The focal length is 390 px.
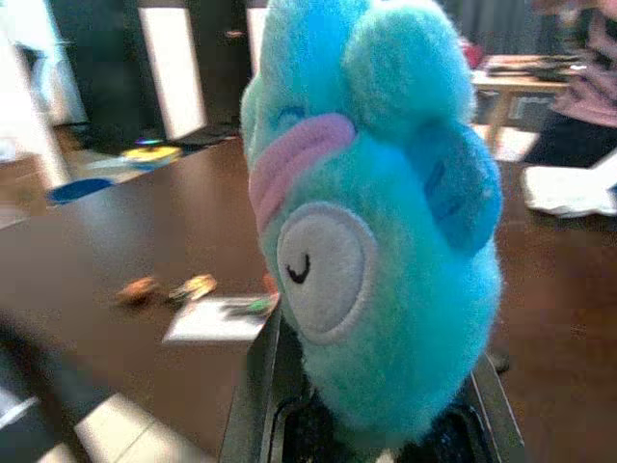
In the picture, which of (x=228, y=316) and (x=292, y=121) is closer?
(x=292, y=121)

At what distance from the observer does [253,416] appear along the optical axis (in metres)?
0.06

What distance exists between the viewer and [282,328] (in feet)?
0.25

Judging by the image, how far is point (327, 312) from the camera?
0.06m

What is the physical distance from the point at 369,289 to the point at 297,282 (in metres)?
0.01

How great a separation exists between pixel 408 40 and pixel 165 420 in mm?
311

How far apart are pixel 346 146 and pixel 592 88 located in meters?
1.16

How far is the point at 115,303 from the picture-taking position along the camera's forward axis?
0.41 metres

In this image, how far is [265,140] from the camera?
7.3 centimetres

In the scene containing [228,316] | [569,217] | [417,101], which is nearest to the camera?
[417,101]

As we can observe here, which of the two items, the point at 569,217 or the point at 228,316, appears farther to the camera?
the point at 569,217

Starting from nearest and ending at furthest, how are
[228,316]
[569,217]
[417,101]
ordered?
[417,101], [228,316], [569,217]

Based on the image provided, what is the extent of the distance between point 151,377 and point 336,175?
32.6cm

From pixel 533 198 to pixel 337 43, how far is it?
0.65 m

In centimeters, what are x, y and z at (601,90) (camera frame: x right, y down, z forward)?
(68.6, -33.5, 92.5)

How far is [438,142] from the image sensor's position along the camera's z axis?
0.200 ft

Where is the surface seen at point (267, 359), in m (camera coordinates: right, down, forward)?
(-0.008, 0.023, 0.070)

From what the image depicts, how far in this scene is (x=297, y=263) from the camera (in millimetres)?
64

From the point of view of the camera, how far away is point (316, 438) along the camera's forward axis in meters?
0.06

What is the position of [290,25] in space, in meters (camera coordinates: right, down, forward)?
(-0.004, -0.037, 0.070)

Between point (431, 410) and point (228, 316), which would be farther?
point (228, 316)

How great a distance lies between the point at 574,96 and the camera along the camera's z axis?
994mm
